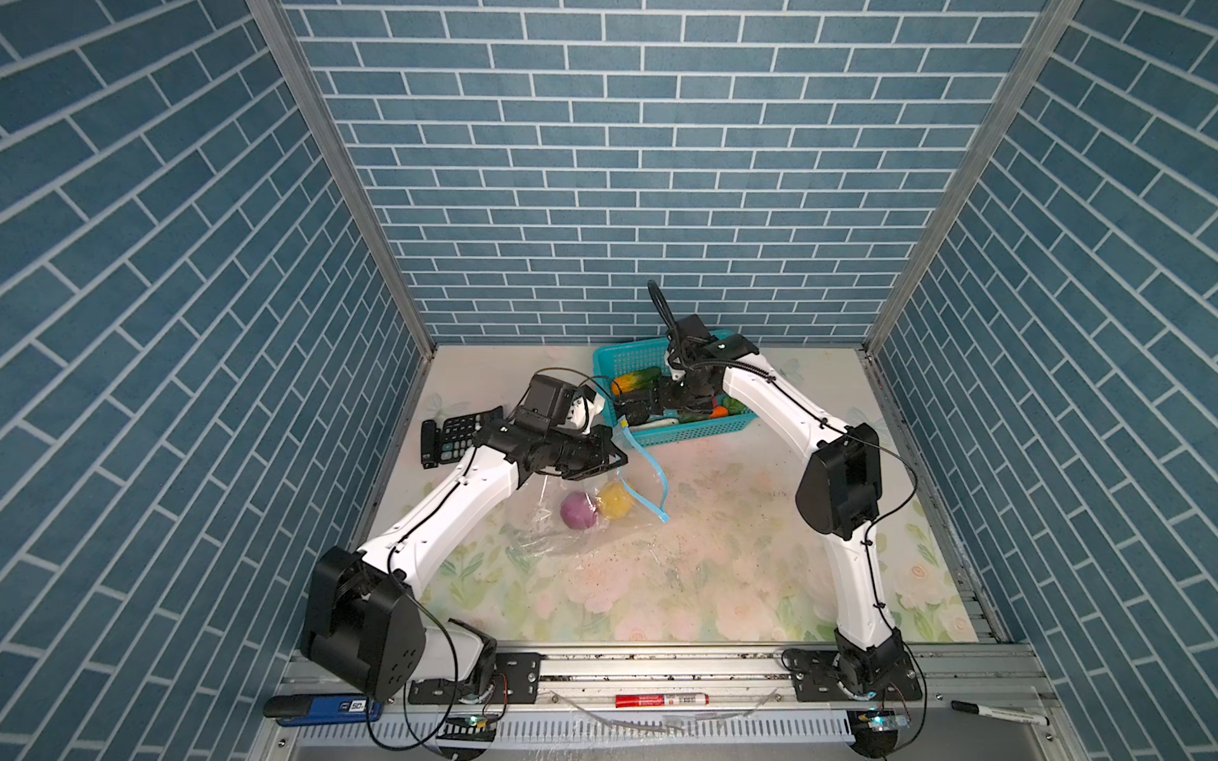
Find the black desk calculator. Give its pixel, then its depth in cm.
(455, 429), 104.8 cm
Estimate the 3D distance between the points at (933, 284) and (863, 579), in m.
0.734
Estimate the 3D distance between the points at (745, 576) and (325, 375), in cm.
85.4
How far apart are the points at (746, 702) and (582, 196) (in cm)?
95.6
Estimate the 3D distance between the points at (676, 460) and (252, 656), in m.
0.778
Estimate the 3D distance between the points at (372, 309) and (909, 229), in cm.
118.3
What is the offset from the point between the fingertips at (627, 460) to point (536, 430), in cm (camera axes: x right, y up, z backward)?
-12.0, 6.6, 16.1
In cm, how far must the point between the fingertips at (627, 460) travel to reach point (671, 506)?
21.8
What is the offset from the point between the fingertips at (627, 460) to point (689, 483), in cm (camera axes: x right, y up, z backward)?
12.8, -7.8, -18.5
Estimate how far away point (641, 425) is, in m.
1.019
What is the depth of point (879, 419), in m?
1.098
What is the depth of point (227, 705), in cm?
65.0
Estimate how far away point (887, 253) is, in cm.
106.0
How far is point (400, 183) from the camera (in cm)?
92.7
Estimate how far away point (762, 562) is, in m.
0.878
